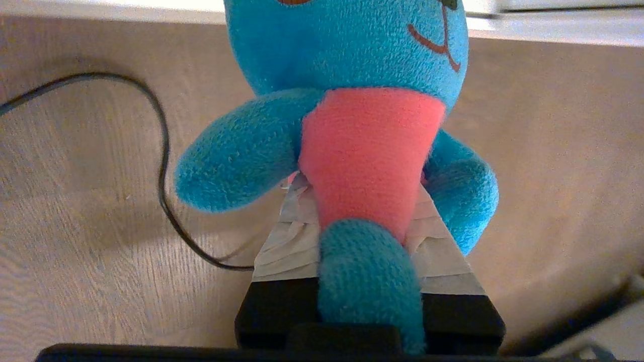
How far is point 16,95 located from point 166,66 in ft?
0.575

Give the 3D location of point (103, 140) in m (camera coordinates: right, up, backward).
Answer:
(-0.306, 0.064, -0.451)

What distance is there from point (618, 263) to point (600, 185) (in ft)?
2.381

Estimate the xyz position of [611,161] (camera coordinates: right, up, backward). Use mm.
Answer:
(1038, 88, -1160)

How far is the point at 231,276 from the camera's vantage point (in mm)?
636

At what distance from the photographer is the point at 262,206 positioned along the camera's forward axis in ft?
1.958

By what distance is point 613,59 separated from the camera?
3.062ft

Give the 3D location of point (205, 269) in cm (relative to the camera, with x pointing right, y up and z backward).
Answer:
(-21.8, -15.4, -60.2)

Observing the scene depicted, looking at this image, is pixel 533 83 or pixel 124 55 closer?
pixel 124 55

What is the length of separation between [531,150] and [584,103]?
9.33 inches

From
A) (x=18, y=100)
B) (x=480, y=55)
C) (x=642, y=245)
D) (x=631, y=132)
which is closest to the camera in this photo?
(x=18, y=100)

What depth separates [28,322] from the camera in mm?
502

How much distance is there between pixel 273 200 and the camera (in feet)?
1.969

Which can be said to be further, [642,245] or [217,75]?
[642,245]

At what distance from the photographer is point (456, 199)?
0.125 meters

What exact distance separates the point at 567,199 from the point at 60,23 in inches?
55.09

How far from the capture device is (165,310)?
60.0cm

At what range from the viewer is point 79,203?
0.467m

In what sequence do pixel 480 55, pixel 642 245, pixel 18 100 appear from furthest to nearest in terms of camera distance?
pixel 642 245, pixel 480 55, pixel 18 100

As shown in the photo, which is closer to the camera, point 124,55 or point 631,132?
point 124,55

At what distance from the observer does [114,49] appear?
417mm

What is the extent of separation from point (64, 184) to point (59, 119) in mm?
92

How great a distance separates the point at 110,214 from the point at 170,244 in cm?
10.4
